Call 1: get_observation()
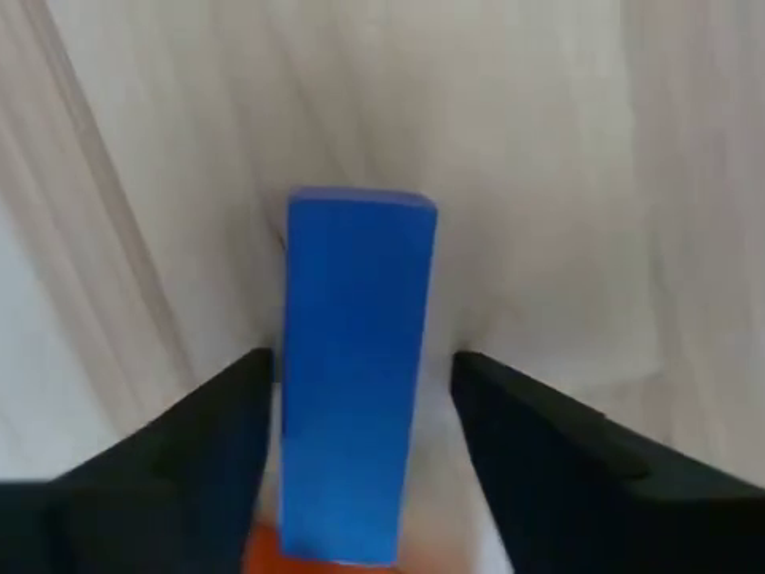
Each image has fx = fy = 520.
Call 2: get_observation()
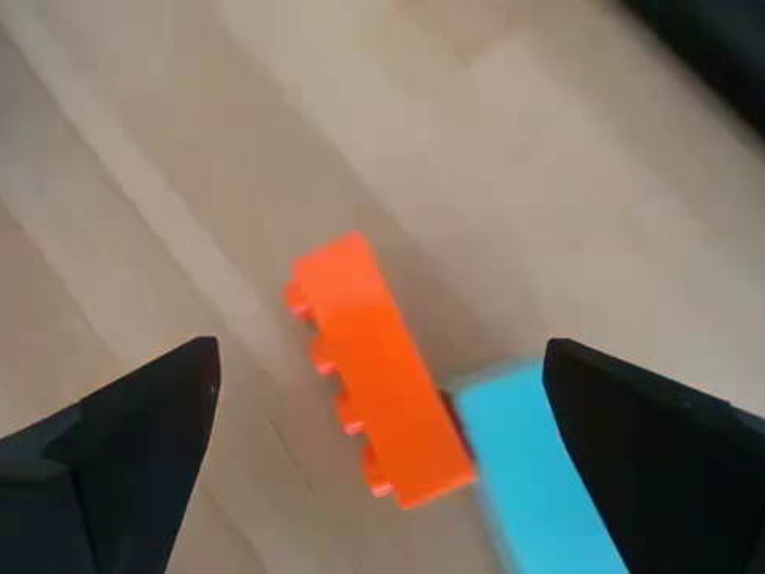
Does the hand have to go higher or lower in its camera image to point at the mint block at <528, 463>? down
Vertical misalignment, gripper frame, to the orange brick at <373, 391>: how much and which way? 1.1cm down
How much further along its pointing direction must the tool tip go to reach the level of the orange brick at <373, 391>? 1.0cm
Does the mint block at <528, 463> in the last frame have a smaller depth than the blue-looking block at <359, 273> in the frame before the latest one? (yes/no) no
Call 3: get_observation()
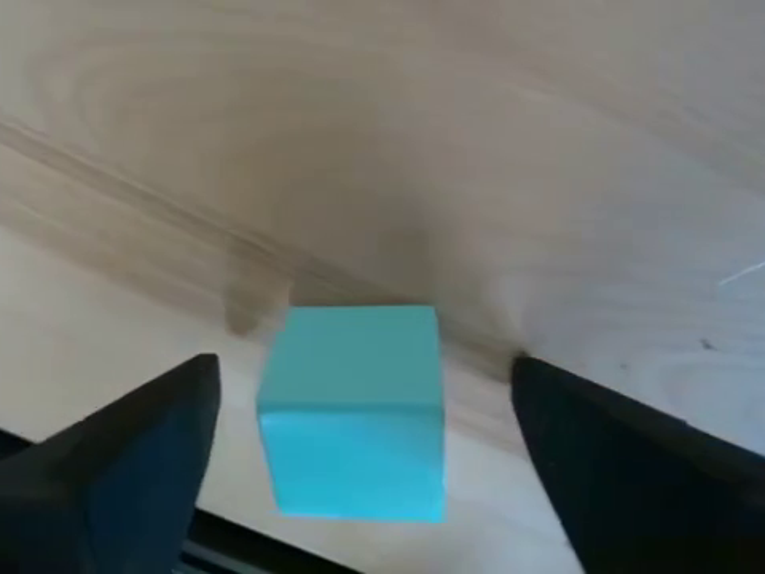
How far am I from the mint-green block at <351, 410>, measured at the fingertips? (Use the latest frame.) 2.9cm
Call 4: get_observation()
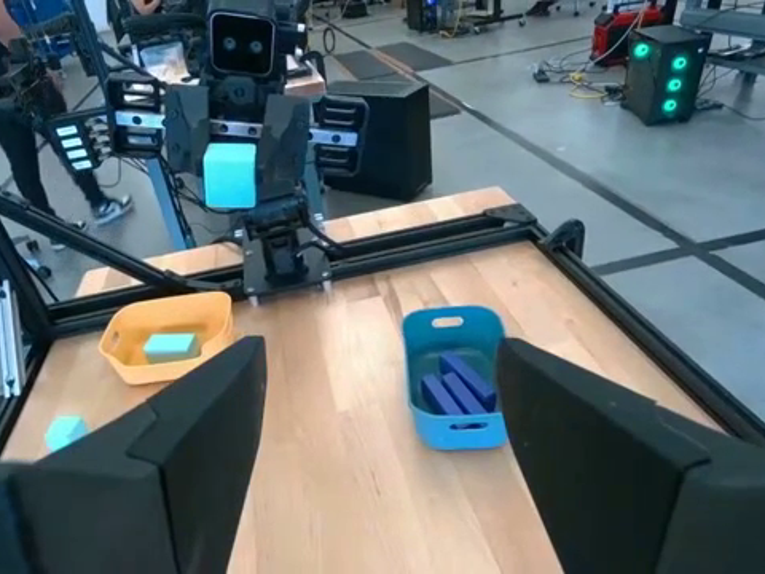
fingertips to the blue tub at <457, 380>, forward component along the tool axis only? 36.3cm
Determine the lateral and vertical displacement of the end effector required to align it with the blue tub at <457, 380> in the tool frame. 12.4cm right, 22.2cm down
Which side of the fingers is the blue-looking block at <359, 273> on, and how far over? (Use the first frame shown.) 0.5cm left
